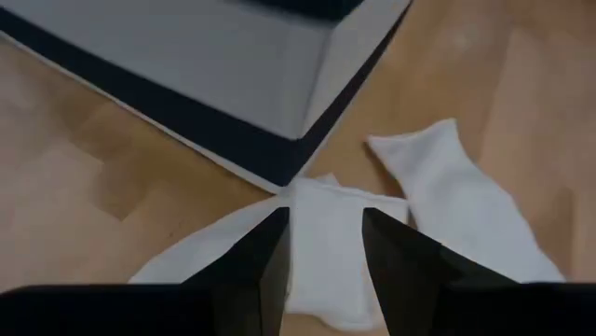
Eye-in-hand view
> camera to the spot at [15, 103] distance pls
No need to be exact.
Close to 9 inches.
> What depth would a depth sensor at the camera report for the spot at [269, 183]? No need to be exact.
The spot at [269, 183] sits about 8 inches away.
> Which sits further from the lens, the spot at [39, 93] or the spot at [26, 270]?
The spot at [39, 93] sits farther back.
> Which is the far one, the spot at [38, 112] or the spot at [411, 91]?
The spot at [411, 91], by depth.
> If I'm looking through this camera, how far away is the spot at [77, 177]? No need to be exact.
Its depth is about 8 inches.
